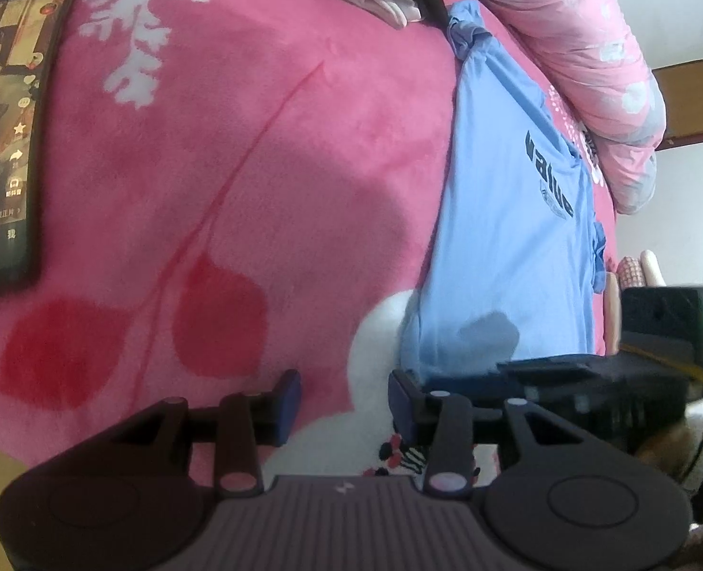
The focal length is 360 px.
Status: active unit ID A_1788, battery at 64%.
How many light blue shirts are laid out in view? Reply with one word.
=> One
Along the viewing direction, how far away is the point at (139,128)? Roughly is fine.
=> ~12 cm
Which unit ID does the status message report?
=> The status message reports unit ID A_1788.
Please tell me the depth of the light blue T-shirt at (507,217) as seen from the camera. Roughly is fine.
=> ~33 cm
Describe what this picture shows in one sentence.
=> A black gripper is held above a pink patterned blanket with a light blue T-shirt spread out on it, with a phone-like screen at the left edge and a rolled pink quilt at the top right.
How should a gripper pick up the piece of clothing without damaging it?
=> Pinch a fold of the fabric gently and lift it slowly so it doesn't snag or stretch.
